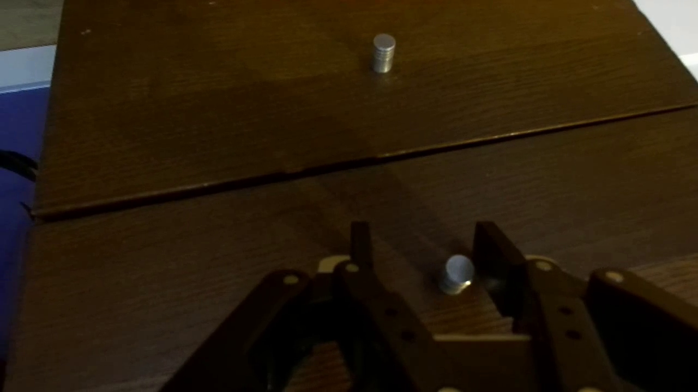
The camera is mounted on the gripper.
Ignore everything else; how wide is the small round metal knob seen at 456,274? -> approx. 1.2 cm
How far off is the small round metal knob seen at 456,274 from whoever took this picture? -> approx. 15.1 cm
